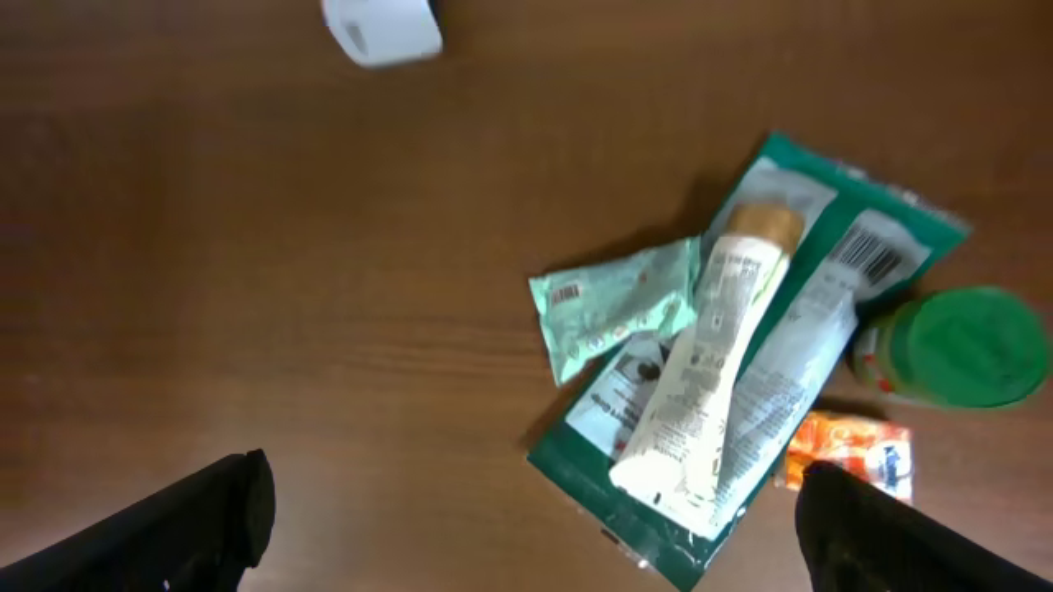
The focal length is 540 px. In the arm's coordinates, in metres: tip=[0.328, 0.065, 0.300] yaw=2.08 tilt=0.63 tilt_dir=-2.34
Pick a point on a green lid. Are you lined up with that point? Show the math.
Green lid: pixel (971, 344)
Going straight down, the gripper lands at: (609, 413)
Offset right in the picture ≈ 0.199 m
Offset up in the picture ≈ 0.042 m
Picture right, in the arm's axes = (cos(yaw), sin(yaw)) = (cos(2.08), sin(2.08)) = (-0.487, 0.873)
Picture up, in the arm's axes = (-sin(yaw), cos(yaw)) = (-0.873, -0.487)
Move = offset right × picture right + offset up × picture up = 0.199 × (-0.487, 0.873) + 0.042 × (-0.873, -0.487) = (-0.134, 0.153) m
Target = tip + move = (0.328, 0.065) + (-0.134, 0.153) = (0.194, 0.218) m
Distance to move = √((-0.134)² + 0.153²) = 0.203 m
Lined up (within 0.02 m)? 0.203 ≥ 0.02, so no
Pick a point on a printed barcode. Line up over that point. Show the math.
Printed barcode: pixel (869, 255)
Going straight down, the gripper lands at: (609, 413)
Offset right in the picture ≈ 0.169 m
Offset up in the picture ≈ 0.102 m
Picture right, in the arm's axes = (cos(yaw), sin(yaw)) = (cos(2.08), sin(2.08)) = (-0.487, 0.873)
Picture up, in the arm's axes = (-sin(yaw), cos(yaw)) = (-0.873, -0.487)
Move = offset right × picture right + offset up × picture up = 0.169 × (-0.487, 0.873) + 0.102 × (-0.873, -0.487) = (-0.171, 0.098) m
Target = tip + move = (0.328, 0.065) + (-0.171, 0.098) = (0.157, 0.163) m
Distance to move = √((-0.171)² + 0.098²) = 0.197 m
Lined up to begin with (within 0.02 m)? 0.197 ≥ 0.02, so no
